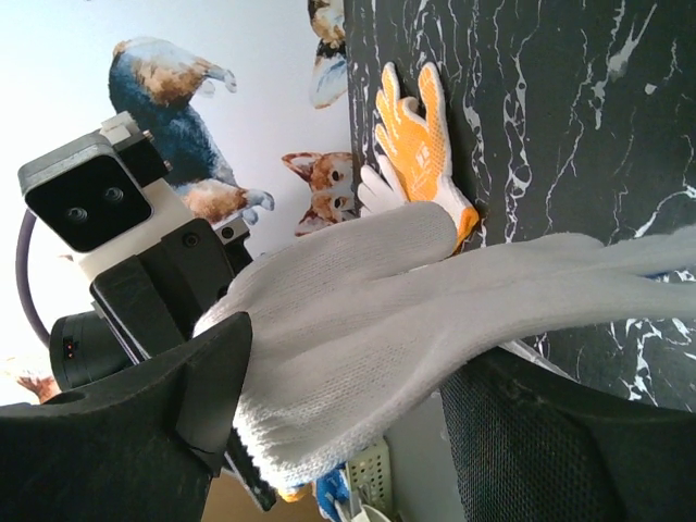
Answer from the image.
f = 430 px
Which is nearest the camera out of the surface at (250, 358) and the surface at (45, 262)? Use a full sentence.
Between the surface at (45, 262) and the surface at (250, 358), the nearer to the camera turns out to be the surface at (250, 358).
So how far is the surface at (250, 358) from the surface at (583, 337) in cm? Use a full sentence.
Between the surface at (250, 358) and the surface at (583, 337), the distance is 24.9 centimetres.
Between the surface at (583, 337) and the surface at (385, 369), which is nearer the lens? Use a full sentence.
Of the surface at (583, 337) and the surface at (385, 369), the one nearer the lens is the surface at (385, 369).
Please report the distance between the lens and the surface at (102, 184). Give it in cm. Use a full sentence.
The z-distance from the camera to the surface at (102, 184) is 19.0 centimetres.
